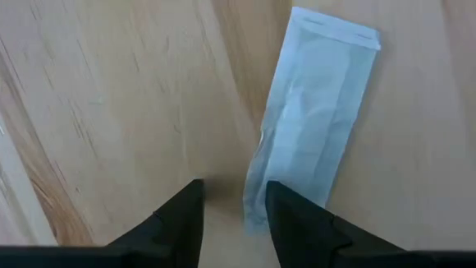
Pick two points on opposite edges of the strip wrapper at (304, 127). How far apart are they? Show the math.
True size ≈ 3.4 cm
Endpoints: (264, 116), (347, 139)
Apparent size = √((347 - 264)² + (139 - 116)²) = 86 px
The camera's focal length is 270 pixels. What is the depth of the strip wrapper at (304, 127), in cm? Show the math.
Distance from the camera = focal length × true size / apparent size = 270 × 3.4 / 86 = 10.7 cm
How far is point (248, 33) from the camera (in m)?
0.098
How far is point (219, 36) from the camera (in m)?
0.098
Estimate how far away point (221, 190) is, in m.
0.106
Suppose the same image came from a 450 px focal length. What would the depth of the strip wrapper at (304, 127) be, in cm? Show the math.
Distance from the camera = focal length × true size / apparent size = 450 × 3.4 / 86 = 17.8 cm
